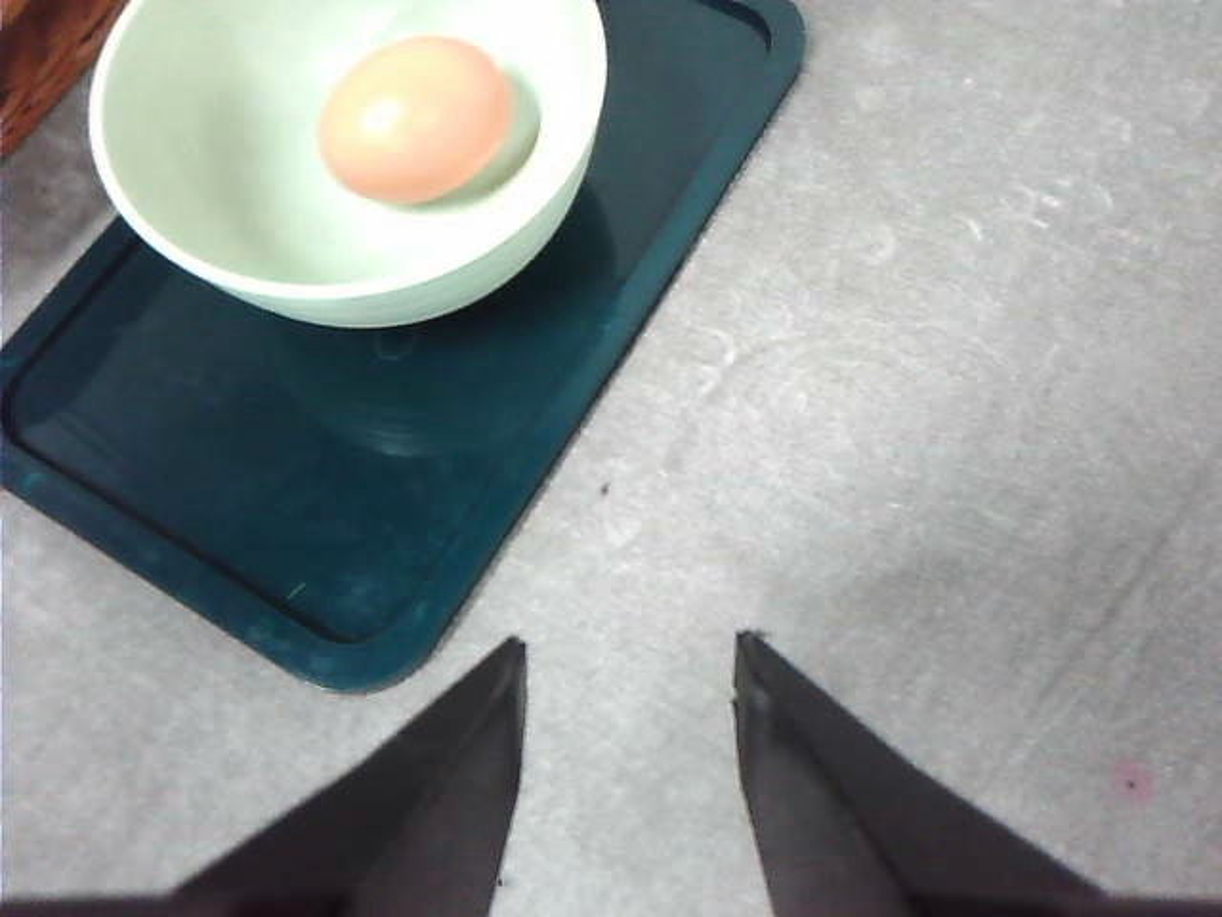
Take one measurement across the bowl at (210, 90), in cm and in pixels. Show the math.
Real size ~ 12.2 cm
Opposite edges: (96, 163), (587, 163)
Apparent size = 587 - 96 = 491 px
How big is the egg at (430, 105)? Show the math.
Real size ~ 5.7 cm
Opposite edges: (347, 189), (483, 52)
Apparent size = sqrt((483 - 347)**2 + (189 - 52)**2) = 193 px
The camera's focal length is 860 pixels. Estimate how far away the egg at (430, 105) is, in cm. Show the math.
Distance = focal length * real size / apparent size = 860 * 5.7 / 193 = 25.4 cm
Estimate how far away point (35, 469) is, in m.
0.25
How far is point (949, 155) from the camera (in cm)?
28.5
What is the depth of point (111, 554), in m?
0.24
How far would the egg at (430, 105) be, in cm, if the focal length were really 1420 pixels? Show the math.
Distance = focal length * real size / apparent size = 1420 * 5.7 / 193 = 41.9 cm
